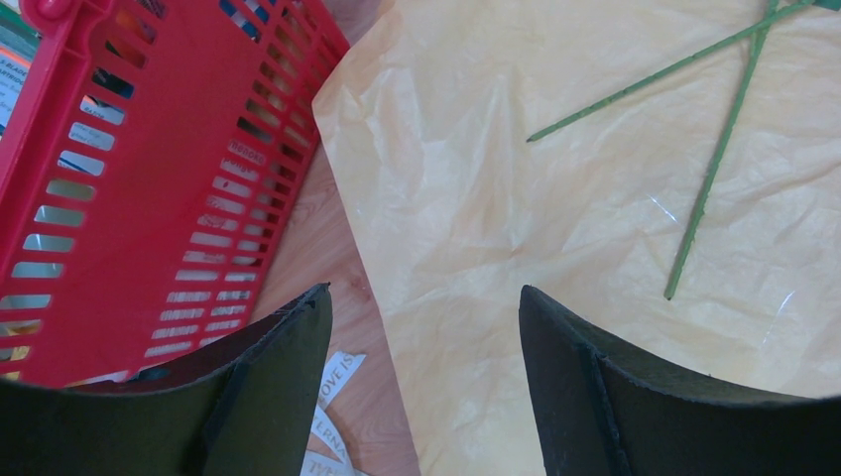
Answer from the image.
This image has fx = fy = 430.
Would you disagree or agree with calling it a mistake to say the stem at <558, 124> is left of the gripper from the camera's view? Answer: agree
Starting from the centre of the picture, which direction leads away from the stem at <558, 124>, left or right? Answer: left
